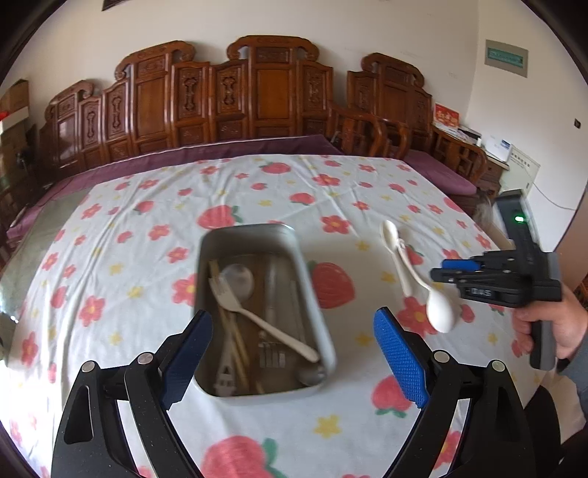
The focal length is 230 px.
Operator: camera to the white fork @ column 257, row 319 distance pls
Robot: The camera is 9.5 inches from the white fork @ column 257, row 319.
Operator: Say which is nearer to the lens: point column 324, row 174 or the grey metal tray @ column 319, row 323.
Robot: The grey metal tray @ column 319, row 323.
Operator: Estimate how far from the lens point column 331, row 257 is.
Robot: Looks like 13.3 inches.
Operator: Distance of point column 350, row 440 from camera < 3 inches?
Robot: No.
